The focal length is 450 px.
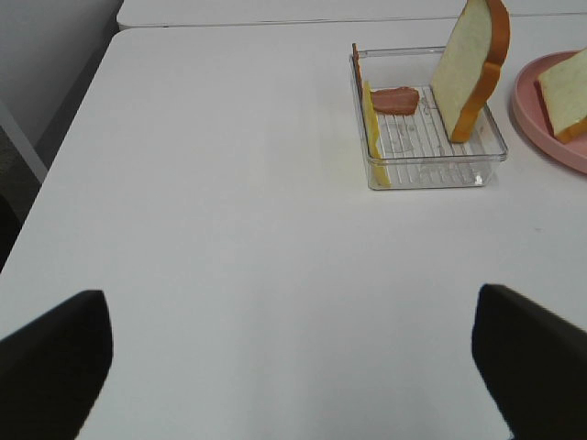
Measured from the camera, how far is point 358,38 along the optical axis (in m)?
0.66

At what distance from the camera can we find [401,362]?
35.2 cm

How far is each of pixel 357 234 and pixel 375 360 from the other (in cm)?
12.3

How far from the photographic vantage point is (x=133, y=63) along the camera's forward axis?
632 mm

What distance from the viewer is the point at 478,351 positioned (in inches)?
4.71

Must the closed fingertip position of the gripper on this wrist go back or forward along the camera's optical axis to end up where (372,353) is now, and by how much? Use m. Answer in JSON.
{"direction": "forward", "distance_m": 0.237}

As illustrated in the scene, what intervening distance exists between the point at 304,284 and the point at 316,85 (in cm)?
29.3

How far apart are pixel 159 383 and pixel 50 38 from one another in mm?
536

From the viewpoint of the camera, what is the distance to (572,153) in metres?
0.46

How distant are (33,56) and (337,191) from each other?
466 mm

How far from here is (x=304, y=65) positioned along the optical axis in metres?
0.62

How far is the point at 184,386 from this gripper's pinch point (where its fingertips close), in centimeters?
26.3

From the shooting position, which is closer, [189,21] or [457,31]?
[457,31]

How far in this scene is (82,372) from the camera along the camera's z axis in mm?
105

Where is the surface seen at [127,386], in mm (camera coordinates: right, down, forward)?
(-124, 142, 347)

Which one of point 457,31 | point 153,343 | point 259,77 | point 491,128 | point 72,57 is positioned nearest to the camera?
point 153,343

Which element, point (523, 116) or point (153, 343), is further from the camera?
point (523, 116)

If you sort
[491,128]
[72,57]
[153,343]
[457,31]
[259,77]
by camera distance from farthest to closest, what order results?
[72,57], [259,77], [457,31], [491,128], [153,343]

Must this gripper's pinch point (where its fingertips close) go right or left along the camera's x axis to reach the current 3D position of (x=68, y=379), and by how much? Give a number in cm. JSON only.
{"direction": "left", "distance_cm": 4.8}

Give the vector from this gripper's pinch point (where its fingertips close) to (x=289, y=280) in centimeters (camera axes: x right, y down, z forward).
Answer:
(-0.2, 4.0, 28.3)

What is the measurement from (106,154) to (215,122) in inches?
5.05

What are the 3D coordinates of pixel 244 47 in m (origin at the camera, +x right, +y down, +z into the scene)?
(-0.068, -0.220, 0.653)

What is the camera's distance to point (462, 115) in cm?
48.3

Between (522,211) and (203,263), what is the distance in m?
0.31

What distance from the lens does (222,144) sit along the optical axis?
20.55 inches

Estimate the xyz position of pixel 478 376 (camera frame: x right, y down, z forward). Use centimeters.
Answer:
(14.0, 13.3, 34.4)

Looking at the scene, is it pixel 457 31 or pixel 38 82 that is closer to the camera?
pixel 457 31
